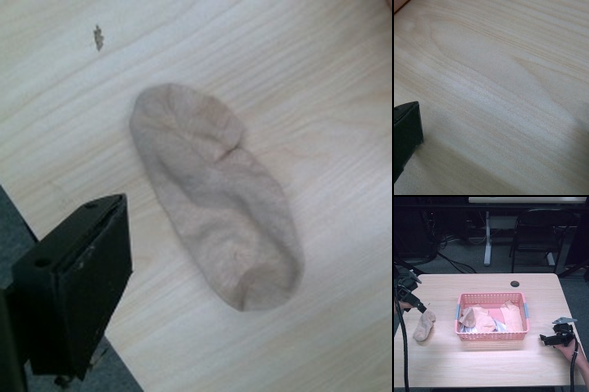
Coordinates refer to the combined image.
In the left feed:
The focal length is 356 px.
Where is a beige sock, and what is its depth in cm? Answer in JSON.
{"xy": [219, 196], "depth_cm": 24.8}
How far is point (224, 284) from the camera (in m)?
0.254
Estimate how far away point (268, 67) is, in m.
0.241
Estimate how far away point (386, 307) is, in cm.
26.5
